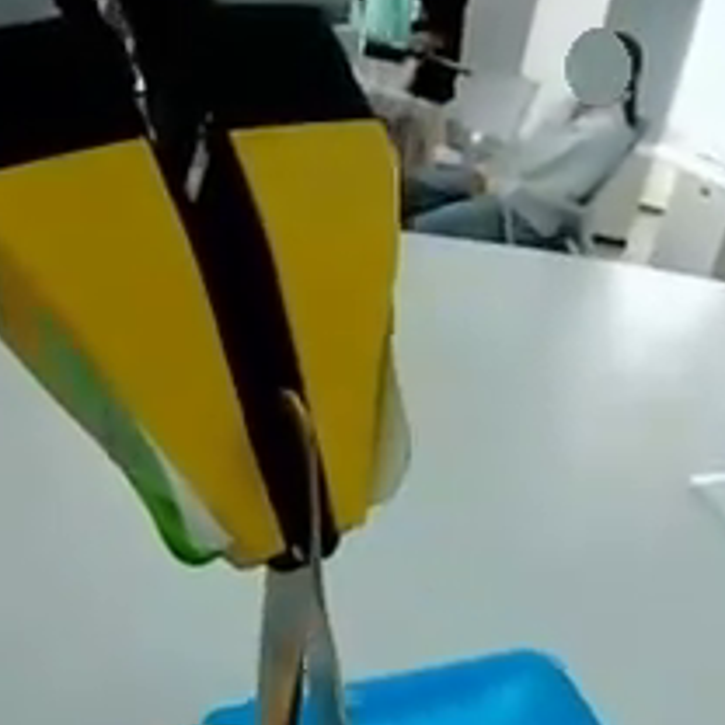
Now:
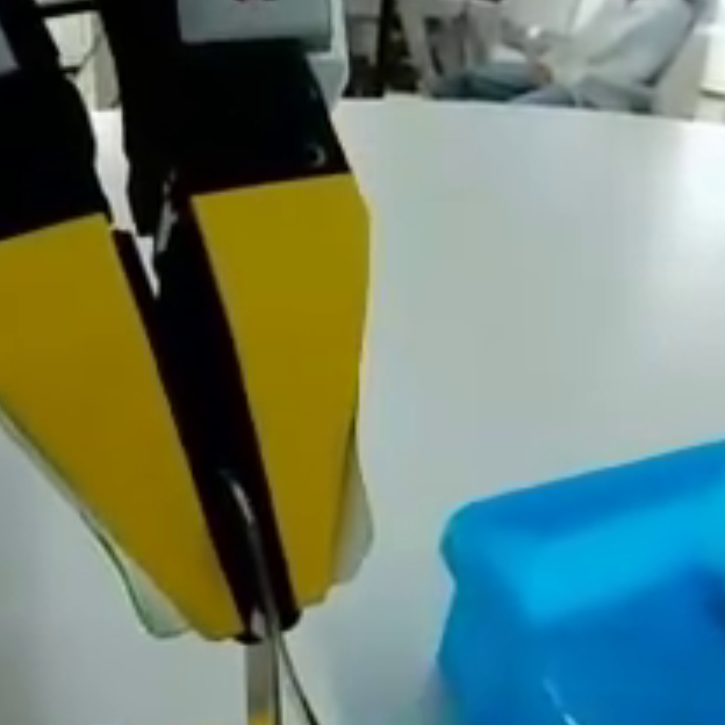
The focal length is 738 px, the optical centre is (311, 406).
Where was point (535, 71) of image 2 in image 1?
[469, 179]
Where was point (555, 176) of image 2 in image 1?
[440, 322]
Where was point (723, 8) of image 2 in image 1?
[670, 128]
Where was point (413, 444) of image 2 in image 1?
[225, 610]
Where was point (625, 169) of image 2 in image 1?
[515, 316]
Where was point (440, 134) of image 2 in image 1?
hidden
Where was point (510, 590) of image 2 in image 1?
out of view
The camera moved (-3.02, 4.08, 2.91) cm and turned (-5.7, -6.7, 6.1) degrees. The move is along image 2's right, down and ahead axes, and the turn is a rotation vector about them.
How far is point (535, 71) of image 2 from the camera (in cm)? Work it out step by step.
Match in image 1: (469, 179)
Lens distortion: too large to triangulate
Depth by eye ≈ 210.2 cm
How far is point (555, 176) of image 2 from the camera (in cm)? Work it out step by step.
Match in image 1: (440, 322)
Lens distortion: too large to triangulate
Depth by eye ≈ 53.9 cm
